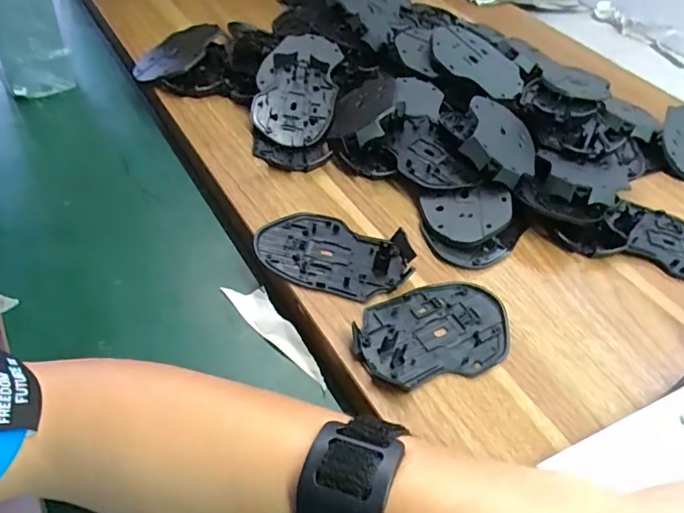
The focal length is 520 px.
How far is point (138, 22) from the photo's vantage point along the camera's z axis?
0.599 meters

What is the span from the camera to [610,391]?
0.345 m

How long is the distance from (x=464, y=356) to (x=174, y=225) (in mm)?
248

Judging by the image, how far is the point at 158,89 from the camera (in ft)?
1.615

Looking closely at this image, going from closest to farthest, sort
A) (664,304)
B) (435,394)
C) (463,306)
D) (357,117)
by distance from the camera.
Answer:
1. (435,394)
2. (463,306)
3. (664,304)
4. (357,117)

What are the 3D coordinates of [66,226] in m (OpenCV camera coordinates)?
(-0.223, -0.024, 0.423)

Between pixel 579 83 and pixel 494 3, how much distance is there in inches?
13.71

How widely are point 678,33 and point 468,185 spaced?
0.675m

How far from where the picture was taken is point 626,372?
1.174 ft

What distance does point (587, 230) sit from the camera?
438 millimetres

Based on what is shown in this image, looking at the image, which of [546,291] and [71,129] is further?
[71,129]

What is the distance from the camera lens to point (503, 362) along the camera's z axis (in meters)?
0.348

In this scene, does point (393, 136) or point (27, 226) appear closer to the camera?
point (27, 226)

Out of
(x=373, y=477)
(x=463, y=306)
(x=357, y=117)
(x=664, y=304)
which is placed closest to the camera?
(x=373, y=477)

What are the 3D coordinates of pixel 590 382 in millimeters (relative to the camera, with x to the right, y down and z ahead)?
(166, 84, 348)

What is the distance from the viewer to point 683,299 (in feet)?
1.395

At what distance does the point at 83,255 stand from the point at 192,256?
8.3 centimetres

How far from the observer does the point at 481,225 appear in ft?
1.390

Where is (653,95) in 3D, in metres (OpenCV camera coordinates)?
(0.417, -0.216, 0.698)

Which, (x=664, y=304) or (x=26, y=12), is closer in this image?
(x=664, y=304)

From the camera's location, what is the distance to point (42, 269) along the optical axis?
38.8 centimetres

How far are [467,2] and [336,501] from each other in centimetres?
86.8

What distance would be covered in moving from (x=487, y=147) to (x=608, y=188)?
0.105 metres
